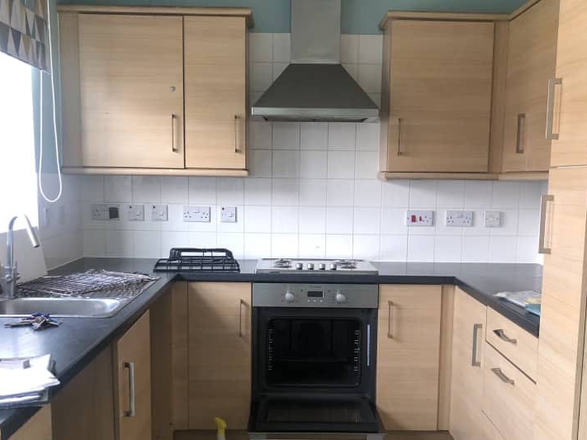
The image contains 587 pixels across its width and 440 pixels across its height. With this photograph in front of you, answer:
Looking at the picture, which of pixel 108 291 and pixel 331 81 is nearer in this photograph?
pixel 108 291

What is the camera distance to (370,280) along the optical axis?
2326 millimetres

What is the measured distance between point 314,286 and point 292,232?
549mm

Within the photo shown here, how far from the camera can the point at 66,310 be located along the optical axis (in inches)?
73.7

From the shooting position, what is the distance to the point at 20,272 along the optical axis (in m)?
2.07

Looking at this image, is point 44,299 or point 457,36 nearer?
point 44,299

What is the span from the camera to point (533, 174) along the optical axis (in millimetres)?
2198

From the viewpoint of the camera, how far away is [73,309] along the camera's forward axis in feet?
6.14

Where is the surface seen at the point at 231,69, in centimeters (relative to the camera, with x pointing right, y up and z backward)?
(-31, 75, -242)

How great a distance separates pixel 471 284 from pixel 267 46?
1658 mm

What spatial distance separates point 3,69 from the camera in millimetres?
2071

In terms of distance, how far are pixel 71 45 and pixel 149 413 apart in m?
1.78

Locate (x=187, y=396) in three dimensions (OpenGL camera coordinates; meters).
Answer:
(-0.52, -0.87, -2.41)

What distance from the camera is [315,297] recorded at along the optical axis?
2.33 metres

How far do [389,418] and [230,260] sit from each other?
3.66 feet

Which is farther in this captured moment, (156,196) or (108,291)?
(156,196)

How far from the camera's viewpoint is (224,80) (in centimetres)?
243

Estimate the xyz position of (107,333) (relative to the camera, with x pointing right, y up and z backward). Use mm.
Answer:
(-538, -330, -1424)

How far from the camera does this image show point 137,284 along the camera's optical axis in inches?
82.6

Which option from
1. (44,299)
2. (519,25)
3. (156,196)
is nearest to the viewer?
(44,299)

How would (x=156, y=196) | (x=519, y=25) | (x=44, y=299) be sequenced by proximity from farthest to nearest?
(x=156, y=196) > (x=519, y=25) > (x=44, y=299)

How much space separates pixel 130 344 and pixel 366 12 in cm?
210

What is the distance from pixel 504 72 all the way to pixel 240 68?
1.32 meters
